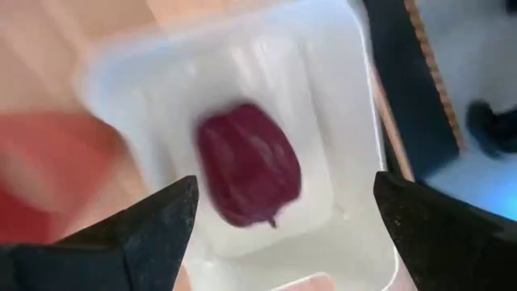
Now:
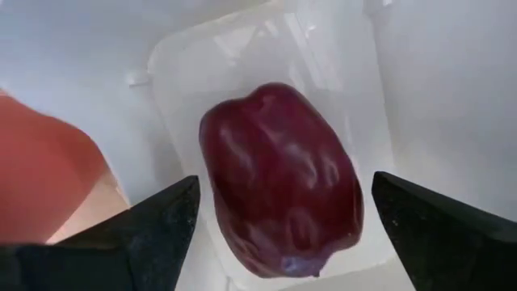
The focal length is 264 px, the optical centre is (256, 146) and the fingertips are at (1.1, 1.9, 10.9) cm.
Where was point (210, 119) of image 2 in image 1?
[206, 124]
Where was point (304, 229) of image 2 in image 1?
[266, 190]
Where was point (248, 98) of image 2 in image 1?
[230, 112]
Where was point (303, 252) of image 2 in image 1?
[265, 204]
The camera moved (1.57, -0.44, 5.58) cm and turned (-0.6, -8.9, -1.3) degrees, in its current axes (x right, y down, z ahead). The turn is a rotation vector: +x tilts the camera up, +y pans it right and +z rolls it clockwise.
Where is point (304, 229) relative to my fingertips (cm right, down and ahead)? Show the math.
Same point in image 1: (266, 190)
Lens distortion: small
Corrected for the turn = (266, 190) rotated by (0.6, 8.9, 1.3) degrees = (307, 189)
Parallax in y = 189 - 229 = -40 px
Pixels from centre = 189 - 146 = 43 px
Depth = (focal length · move down - pixels from centre · move ahead) / parallax = (264 · (-0.44) - 43 · 5.58) / (-40) = (-116.16 - 239.94) / (-40) = -356.1 / (-40) = 8.9 cm
Right of the camera = (x - centre x) · depth / focal length = (304 - 256) · 8.9 / 264 = 1.6 cm
Down from the camera = (y - centre y) · depth / focal length = (229 - 146) · 8.9 / 264 = 2.8 cm
Offset = (right, down, depth) - fingertips = (1.6, 2.8, 8.9) - (1.1, 1.9, 10.9) = (0.5, 0.9, -2.0) cm
Between the fingers? yes
